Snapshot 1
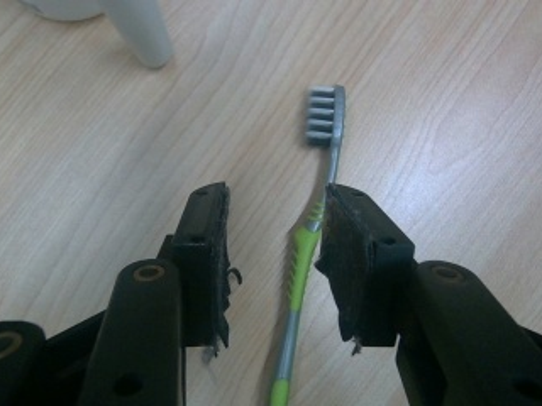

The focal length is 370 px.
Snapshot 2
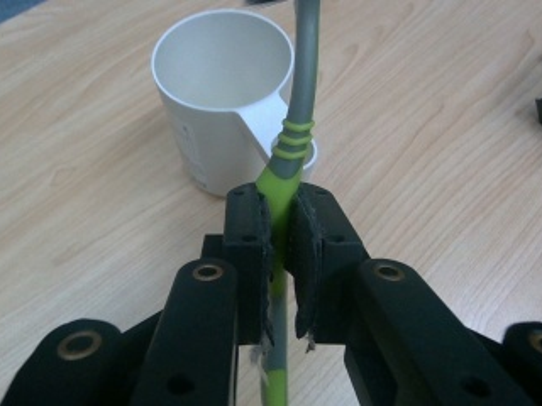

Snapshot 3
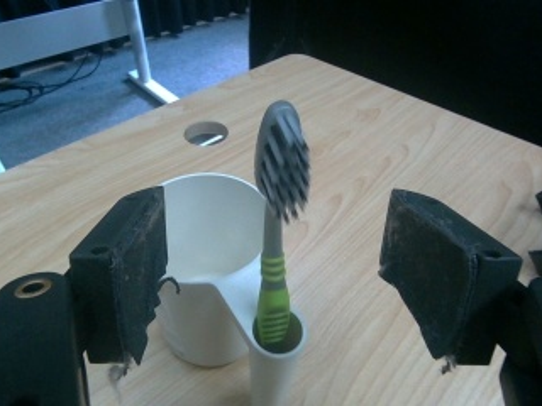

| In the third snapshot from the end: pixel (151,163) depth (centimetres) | 17.6 |
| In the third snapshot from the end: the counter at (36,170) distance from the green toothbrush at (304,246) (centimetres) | 13.5 |
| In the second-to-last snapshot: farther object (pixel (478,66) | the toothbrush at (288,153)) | pixel (478,66) |
